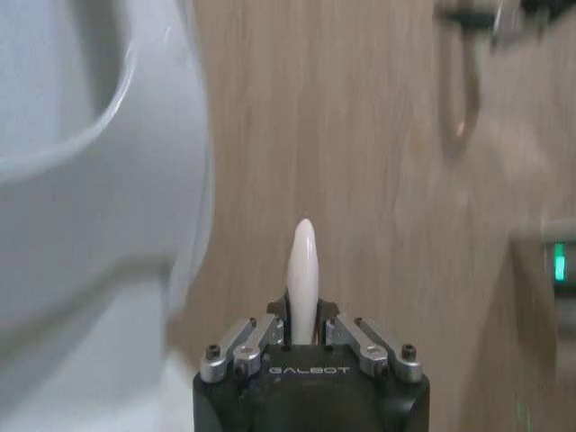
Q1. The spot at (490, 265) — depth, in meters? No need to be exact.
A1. 0.42

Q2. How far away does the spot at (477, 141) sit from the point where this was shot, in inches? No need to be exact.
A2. 17

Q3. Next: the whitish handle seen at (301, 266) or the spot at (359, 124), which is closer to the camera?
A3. whitish handle seen at (301, 266)

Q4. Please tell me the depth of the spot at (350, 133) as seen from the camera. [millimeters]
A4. 508

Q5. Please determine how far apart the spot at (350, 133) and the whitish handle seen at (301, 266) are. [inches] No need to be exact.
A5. 14

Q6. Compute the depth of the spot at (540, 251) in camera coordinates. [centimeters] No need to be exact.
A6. 40

